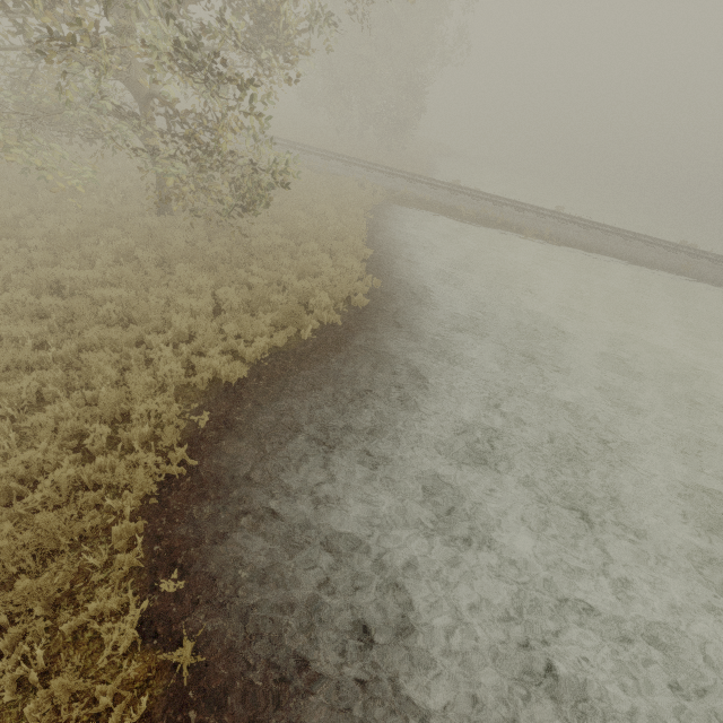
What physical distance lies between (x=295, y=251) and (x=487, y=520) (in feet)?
33.8

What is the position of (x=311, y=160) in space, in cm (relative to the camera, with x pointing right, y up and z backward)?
(-311, 1239, -2234)

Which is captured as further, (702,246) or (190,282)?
(702,246)

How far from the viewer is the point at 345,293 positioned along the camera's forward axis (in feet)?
36.2

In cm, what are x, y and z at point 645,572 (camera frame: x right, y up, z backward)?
(507, -376, -646)

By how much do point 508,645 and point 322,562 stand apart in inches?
112

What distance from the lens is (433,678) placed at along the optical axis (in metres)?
4.60

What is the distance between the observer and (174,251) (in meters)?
11.0

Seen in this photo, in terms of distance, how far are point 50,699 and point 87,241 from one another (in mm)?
10447

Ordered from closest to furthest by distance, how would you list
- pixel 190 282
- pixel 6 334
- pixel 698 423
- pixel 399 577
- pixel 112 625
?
pixel 112 625 < pixel 399 577 < pixel 6 334 < pixel 190 282 < pixel 698 423

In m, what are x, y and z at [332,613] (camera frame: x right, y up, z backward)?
(-0.39, -3.41, -4.88)

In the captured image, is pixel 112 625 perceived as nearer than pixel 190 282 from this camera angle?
Yes

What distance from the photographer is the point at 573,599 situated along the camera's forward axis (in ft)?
19.0

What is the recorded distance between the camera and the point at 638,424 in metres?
9.84

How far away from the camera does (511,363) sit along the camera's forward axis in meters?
10.7

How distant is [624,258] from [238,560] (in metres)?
25.7

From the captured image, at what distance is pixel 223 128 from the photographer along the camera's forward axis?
7262 mm

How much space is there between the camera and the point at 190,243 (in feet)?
37.5

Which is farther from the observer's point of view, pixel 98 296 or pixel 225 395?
pixel 98 296

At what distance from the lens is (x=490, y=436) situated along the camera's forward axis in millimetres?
8148

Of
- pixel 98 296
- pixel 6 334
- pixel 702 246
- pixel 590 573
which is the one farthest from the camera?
pixel 702 246

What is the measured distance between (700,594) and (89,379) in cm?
1169

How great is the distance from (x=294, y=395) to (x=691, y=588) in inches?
320
